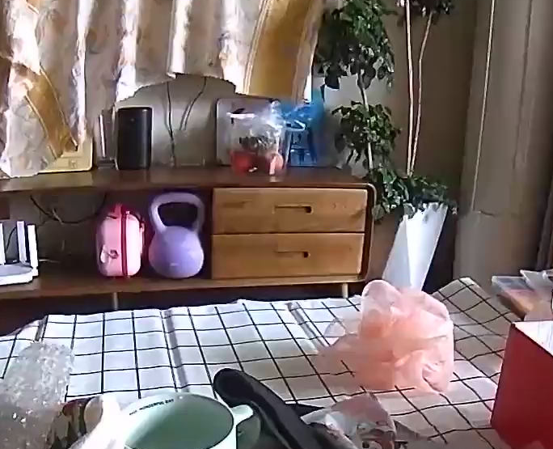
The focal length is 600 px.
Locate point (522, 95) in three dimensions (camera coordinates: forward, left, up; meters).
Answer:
(1.887, -0.804, 0.461)

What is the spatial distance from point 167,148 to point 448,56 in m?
1.04

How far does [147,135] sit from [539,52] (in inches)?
52.61

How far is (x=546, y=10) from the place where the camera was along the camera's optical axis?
5.944ft

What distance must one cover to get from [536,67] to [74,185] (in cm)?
152.4

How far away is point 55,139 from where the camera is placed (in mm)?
1919

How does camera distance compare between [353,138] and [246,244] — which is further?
[353,138]

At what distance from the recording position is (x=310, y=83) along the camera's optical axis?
1.97 meters

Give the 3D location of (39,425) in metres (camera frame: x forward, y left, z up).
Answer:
(0.381, 0.167, -0.132)

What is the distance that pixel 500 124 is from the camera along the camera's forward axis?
196.5 cm

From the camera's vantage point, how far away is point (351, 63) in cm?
194.8

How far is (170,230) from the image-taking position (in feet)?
6.16

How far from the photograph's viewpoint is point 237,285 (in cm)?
192.3

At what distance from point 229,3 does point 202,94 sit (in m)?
0.35

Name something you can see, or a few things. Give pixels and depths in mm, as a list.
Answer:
- checked tablecloth (185, 341): 702 mm

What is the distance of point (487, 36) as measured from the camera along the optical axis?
1.95 metres

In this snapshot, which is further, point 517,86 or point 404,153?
point 404,153

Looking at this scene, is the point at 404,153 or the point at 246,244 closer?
the point at 246,244
